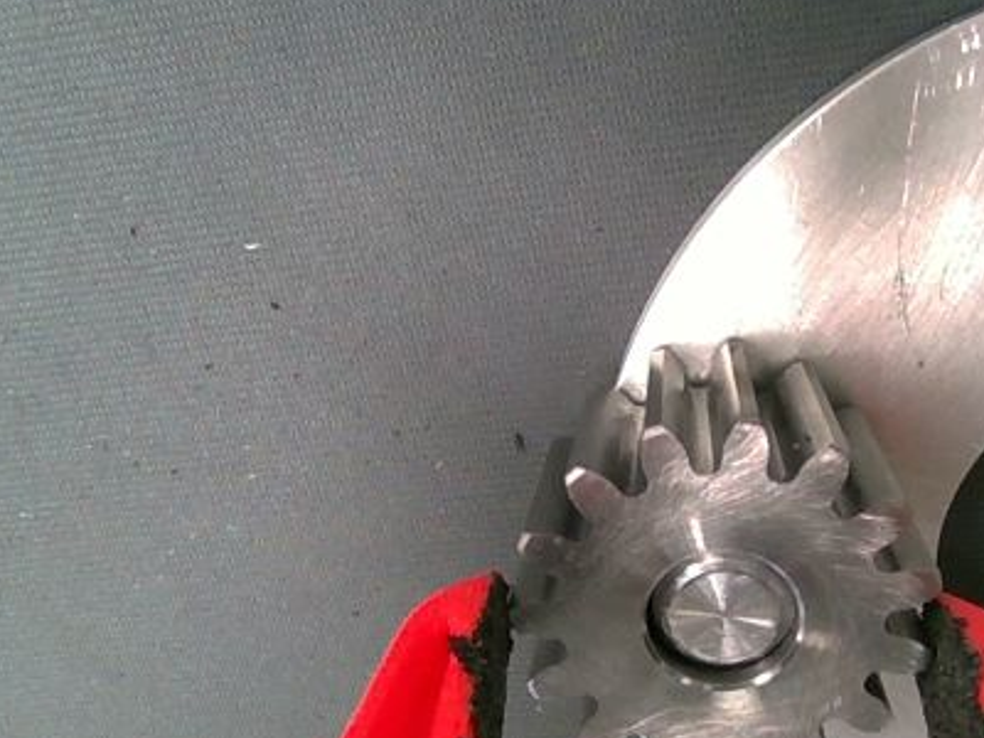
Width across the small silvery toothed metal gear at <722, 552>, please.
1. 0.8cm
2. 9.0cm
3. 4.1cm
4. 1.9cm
3. 4.1cm

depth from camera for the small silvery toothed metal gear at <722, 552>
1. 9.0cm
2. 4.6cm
1. 9.0cm

